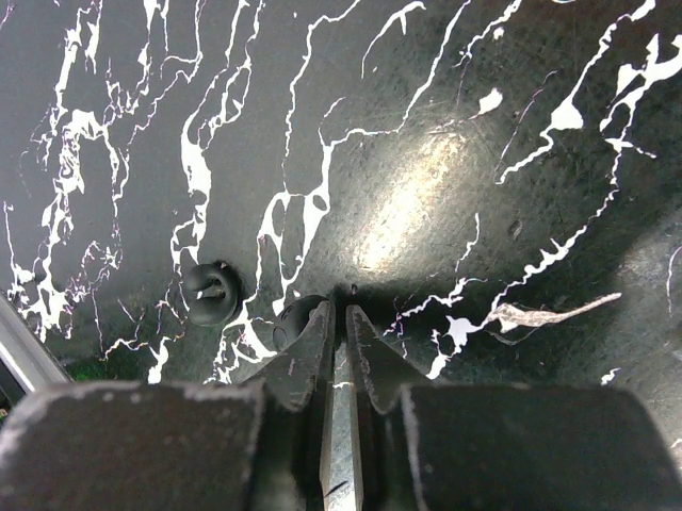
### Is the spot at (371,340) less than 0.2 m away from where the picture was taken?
Yep.

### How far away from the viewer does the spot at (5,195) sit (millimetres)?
About 259 mm.

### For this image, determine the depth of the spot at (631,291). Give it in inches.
About 4.4 in.

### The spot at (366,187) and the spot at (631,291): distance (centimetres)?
About 8.4 cm.

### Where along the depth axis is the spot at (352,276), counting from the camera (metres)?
About 0.152 m.

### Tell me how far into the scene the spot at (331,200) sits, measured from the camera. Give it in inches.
About 5.9 in.

